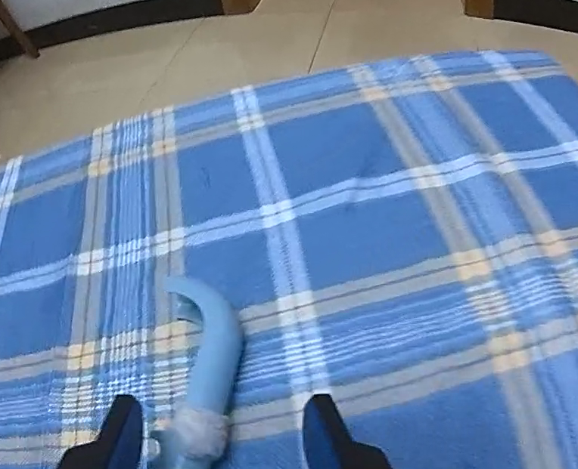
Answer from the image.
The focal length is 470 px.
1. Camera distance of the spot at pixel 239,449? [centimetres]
The depth is 13.5 centimetres.
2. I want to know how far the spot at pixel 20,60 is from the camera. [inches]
It's roughly 76.1 inches from the lens.
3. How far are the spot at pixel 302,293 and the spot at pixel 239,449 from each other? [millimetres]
Around 61 millimetres.
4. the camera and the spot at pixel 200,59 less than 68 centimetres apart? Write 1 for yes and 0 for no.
0
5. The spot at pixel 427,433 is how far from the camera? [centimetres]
Its depth is about 13.0 centimetres.
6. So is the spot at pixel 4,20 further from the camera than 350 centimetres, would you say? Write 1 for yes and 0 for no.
0
